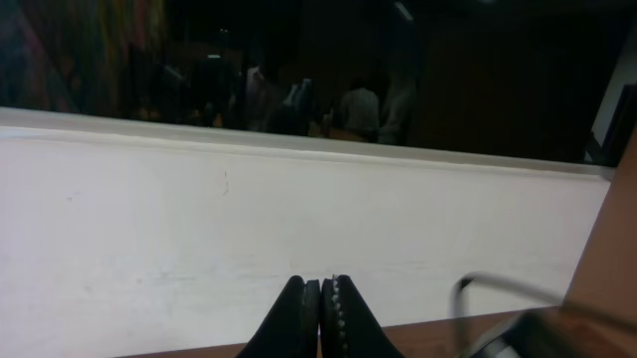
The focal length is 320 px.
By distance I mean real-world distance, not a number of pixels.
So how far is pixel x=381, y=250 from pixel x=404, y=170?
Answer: 15.9 centimeters
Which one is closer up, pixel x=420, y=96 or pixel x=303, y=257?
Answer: pixel x=303, y=257
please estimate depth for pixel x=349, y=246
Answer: 59.1 centimeters
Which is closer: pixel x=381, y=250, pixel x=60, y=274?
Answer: pixel x=60, y=274
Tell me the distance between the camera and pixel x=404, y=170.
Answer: 57.5 centimeters
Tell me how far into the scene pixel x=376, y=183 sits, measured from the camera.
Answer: 56.5 centimeters
